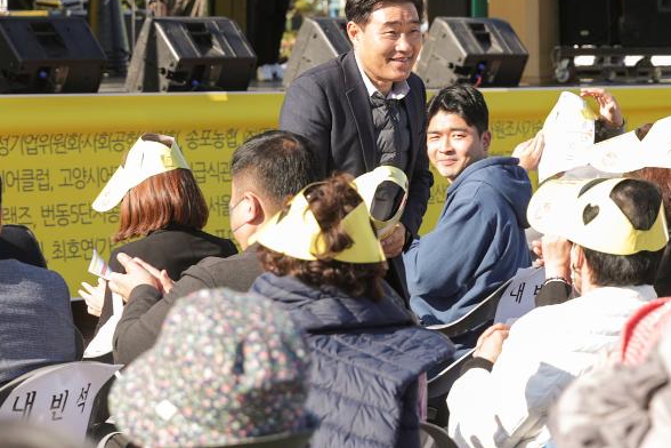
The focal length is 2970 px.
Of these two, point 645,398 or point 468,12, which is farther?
point 468,12

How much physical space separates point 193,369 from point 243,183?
3.75 meters

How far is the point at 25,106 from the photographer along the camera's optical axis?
12686mm

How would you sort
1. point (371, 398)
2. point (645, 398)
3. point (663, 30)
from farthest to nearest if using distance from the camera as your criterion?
point (663, 30), point (371, 398), point (645, 398)

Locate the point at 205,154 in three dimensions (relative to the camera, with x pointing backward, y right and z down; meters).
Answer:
(-13.82, -0.60, -0.32)

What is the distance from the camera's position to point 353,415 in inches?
205

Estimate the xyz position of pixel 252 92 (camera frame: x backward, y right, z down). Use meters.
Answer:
(-14.50, -0.40, -0.64)

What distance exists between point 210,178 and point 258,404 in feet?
33.9

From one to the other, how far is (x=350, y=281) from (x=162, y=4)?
98.8ft

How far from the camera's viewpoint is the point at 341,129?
896 cm

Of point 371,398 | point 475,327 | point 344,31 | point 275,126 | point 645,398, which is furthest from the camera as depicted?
point 344,31

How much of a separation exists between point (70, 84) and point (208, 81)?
1.37 meters

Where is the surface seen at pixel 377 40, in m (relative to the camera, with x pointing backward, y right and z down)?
(-8.89, 0.12, -0.55)

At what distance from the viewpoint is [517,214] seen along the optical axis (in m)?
9.56

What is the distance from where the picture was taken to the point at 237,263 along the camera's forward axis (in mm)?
6641

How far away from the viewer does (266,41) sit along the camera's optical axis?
23.2 meters

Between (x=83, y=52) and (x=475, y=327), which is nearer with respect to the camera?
(x=475, y=327)

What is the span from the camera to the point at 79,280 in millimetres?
12941

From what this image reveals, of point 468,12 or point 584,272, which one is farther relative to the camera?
point 468,12

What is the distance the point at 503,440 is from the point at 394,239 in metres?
1.63

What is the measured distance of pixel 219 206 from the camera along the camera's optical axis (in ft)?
45.3

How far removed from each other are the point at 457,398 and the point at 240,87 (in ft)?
31.3

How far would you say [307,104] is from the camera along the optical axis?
8.86 metres
